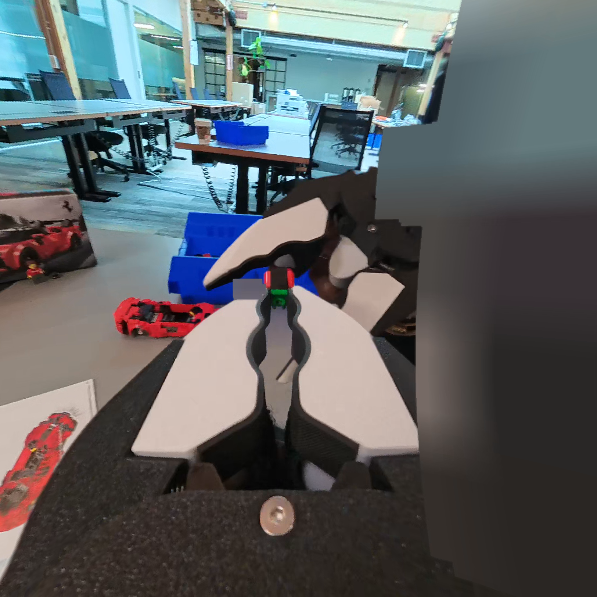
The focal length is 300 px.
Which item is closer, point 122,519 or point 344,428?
point 122,519

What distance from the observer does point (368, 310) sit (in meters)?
0.175

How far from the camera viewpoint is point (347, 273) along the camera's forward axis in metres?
0.211

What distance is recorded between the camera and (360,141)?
7.989 ft

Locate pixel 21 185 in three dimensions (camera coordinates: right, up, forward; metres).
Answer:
(-2.924, 1.190, 2.973)

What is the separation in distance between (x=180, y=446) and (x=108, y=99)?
5.041m

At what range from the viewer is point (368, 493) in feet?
0.171

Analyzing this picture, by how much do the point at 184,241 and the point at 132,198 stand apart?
3.023 metres

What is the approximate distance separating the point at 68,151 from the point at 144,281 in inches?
117.29

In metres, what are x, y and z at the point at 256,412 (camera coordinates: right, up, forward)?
(-0.010, -0.028, 0.070)

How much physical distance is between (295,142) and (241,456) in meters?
2.419

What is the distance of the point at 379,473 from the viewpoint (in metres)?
0.060

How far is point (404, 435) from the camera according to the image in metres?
0.067

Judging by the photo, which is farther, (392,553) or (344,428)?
(344,428)

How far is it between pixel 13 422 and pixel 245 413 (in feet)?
1.292

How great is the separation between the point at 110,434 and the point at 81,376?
1.284 ft

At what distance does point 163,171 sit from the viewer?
4.118 meters

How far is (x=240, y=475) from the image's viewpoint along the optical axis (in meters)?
0.275

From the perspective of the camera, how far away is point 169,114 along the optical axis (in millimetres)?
3925

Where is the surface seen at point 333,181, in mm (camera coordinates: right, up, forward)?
(23, 77, 202)
